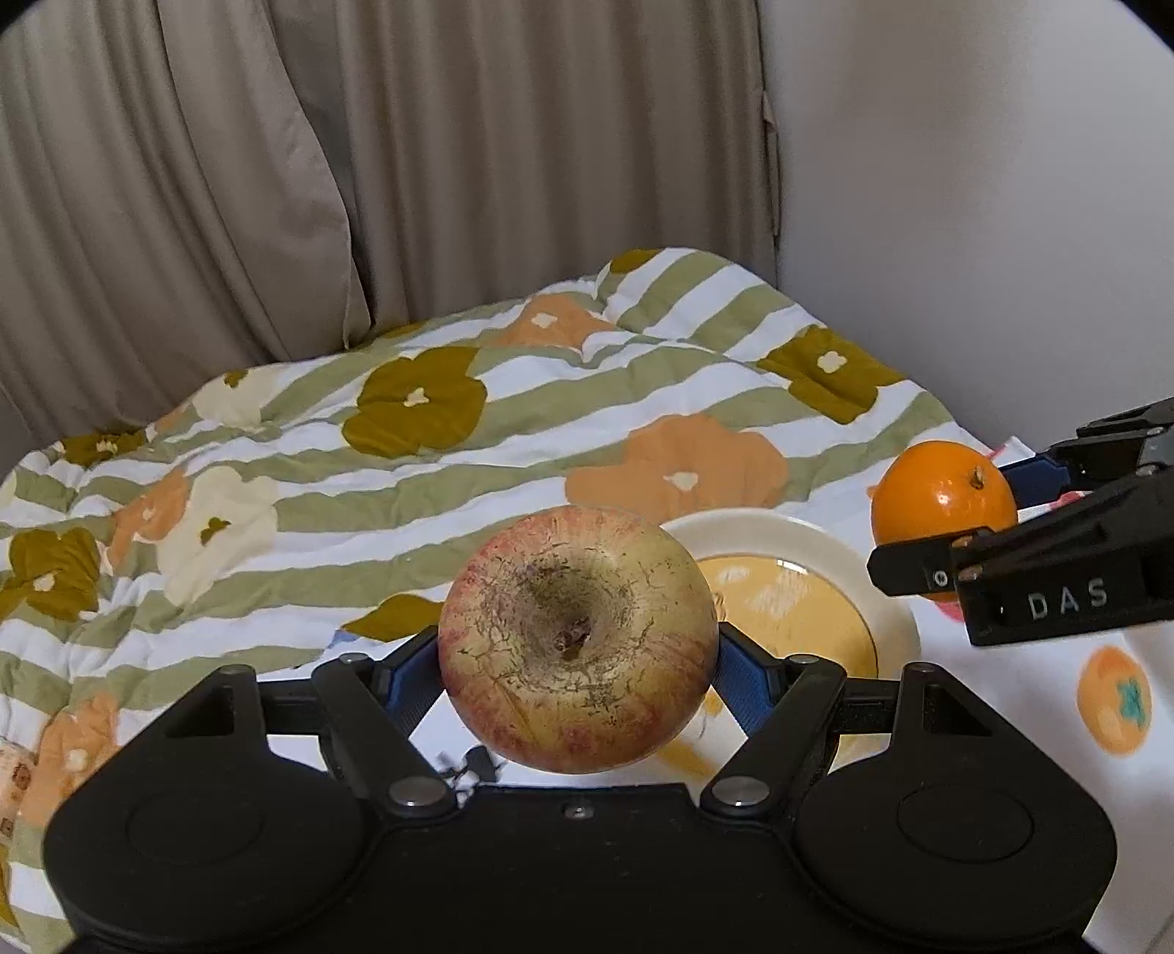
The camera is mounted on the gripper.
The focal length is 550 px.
**Question:** Going left to right through the image, is the apple the first of the apple and the orange at (943, 500) you would count?
**Answer:** yes

**Question:** Coming at the apple from the same side as the orange at (943, 500): is that the left or right in the camera image?
**Answer:** right

